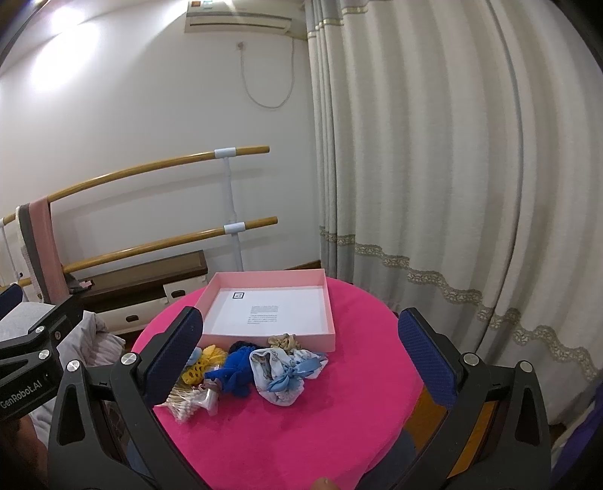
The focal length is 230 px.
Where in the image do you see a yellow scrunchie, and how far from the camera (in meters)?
(199, 367), 0.314 meters

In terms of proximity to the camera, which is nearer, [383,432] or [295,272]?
[383,432]

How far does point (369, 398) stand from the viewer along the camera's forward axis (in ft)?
0.924

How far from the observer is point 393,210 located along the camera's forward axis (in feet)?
3.915

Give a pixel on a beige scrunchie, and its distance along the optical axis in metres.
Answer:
(284,342), 0.359 metres

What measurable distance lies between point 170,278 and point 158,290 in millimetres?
117

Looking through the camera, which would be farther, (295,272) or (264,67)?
(264,67)

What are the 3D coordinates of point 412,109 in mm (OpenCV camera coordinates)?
(550, -643, 896)

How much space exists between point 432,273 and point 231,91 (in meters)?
1.762

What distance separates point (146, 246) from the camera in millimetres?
1170

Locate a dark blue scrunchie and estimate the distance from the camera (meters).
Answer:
[235, 371], 0.303 meters

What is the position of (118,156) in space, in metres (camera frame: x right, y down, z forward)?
(-1.220, -0.581, 1.137)

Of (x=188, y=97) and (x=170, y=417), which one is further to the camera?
(x=188, y=97)

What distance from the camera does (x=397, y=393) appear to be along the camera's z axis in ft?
0.915

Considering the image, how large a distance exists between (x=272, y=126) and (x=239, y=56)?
652mm

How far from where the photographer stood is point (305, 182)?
192.1 cm

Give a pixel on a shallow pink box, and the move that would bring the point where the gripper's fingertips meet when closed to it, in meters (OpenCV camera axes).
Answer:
(222, 280), offset (-0.206, 0.066, 0.468)

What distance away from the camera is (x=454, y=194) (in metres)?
0.856

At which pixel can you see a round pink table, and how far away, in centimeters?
(301, 434), 23.5 centimeters

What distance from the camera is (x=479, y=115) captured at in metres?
0.617

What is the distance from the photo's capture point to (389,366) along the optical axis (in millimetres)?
334

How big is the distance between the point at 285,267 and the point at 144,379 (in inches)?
79.45
